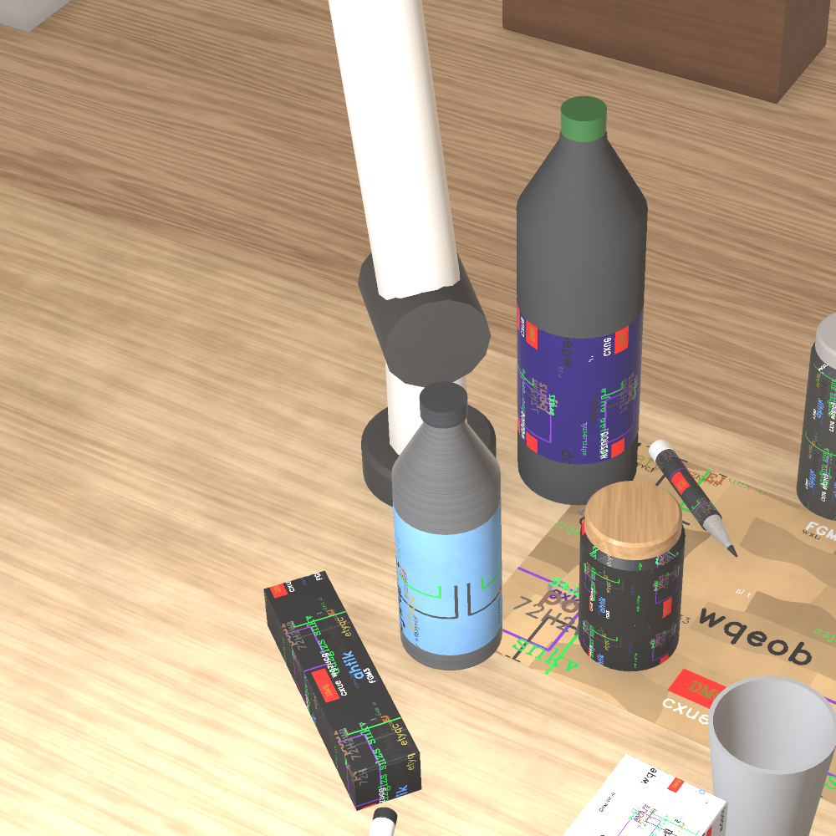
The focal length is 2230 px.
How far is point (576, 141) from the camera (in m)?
1.448
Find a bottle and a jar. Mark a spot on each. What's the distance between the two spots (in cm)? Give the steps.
Bottle: pixel (579, 313), depth ≈ 150.3 cm
Jar: pixel (630, 576), depth ≈ 142.8 cm
Offset in the image plane ≈ 17.4 cm
Depth offset = 150.3 - 142.8 = 7.5 cm
Total distance = sqrt(offset in the image plane^2 + depth offset^2) = sqrt(17.4^2 + 7.5^2) = 18.9 cm
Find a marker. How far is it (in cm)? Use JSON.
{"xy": [690, 492], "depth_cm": 160.3}
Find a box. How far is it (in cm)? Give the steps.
Position in the image: (343, 690)
Edges: (307, 706), (377, 672)
Span in the image = sqrt((377 - 307)^2 + (706 - 672)^2) = 78 px
Actual span ≈ 5.2 cm
Distance from the camera = focal length * actual span / span in the image = 2230 * 5.2 / 78 = 148.7 cm
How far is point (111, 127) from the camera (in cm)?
365.2
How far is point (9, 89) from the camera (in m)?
3.751
